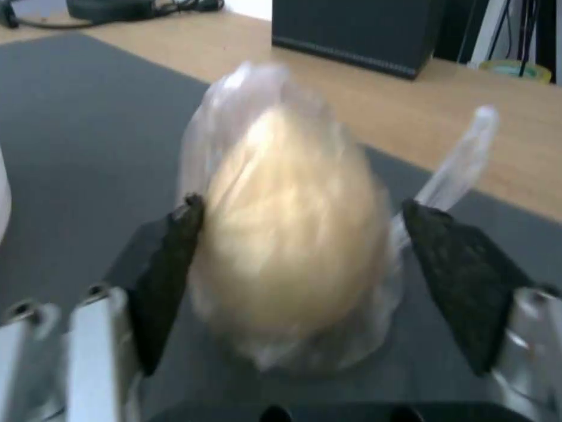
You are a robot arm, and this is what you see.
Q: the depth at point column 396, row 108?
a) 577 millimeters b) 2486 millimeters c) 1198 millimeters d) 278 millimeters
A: d
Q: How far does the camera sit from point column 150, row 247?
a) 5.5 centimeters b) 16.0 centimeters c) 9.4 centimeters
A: c
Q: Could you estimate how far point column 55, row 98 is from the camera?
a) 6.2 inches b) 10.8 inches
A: b
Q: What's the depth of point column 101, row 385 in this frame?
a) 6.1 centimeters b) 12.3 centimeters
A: a
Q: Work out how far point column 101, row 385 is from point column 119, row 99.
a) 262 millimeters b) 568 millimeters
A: a
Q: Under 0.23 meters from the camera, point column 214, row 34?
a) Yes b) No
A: b
